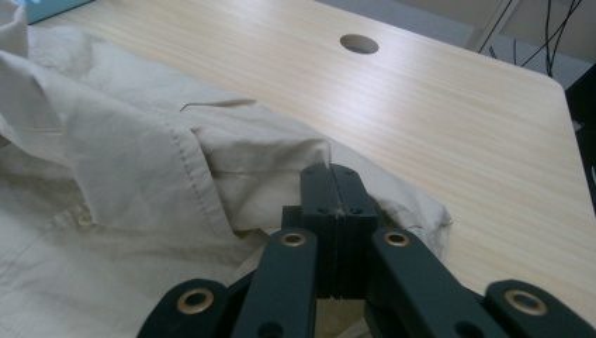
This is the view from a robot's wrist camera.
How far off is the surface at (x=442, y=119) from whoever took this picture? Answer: around 0.303 metres
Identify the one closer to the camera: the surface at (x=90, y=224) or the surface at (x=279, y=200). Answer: the surface at (x=279, y=200)
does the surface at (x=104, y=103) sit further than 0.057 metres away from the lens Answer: yes
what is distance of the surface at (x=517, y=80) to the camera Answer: around 0.374 metres
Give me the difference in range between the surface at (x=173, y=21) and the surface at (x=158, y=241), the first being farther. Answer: around 0.190 metres
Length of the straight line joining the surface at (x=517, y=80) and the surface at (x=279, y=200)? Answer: around 0.381 metres
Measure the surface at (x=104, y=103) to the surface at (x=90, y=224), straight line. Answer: around 0.089 metres
